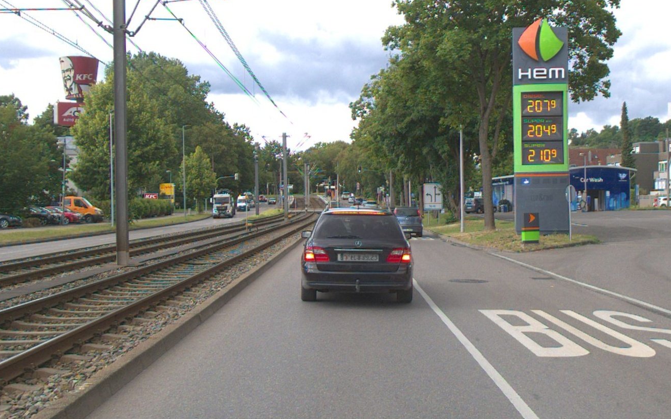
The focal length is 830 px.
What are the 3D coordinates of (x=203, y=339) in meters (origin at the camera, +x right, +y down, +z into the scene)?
(-1.47, 1.38, 9.26)

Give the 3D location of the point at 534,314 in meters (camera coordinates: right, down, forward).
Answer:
(2.83, 1.43, 11.68)

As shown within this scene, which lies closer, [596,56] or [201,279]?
[201,279]

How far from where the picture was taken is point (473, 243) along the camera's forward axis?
31.1m

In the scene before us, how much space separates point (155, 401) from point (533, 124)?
26.7 metres

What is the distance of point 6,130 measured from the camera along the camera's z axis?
5766cm

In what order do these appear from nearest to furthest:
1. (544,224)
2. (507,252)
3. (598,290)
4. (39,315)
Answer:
(39,315), (598,290), (507,252), (544,224)

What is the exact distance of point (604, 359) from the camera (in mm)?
8237

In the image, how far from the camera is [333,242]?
12.1 metres

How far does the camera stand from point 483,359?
26.9ft

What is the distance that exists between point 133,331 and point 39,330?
152cm

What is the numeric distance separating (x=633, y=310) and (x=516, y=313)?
1910 mm

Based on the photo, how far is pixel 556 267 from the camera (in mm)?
20457

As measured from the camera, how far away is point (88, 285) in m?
15.4

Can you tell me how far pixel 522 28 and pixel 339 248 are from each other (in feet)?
70.3

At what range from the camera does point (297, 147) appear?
7271 cm

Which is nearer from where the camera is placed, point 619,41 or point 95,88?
point 619,41

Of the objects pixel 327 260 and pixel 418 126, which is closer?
pixel 327 260

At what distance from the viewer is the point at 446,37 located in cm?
3325

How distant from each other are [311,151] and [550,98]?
140 feet

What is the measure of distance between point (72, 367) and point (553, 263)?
16.8 metres

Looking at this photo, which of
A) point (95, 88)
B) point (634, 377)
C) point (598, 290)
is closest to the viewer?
point (634, 377)

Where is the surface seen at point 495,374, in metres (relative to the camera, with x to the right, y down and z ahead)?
(1.46, 1.43, 7.49)
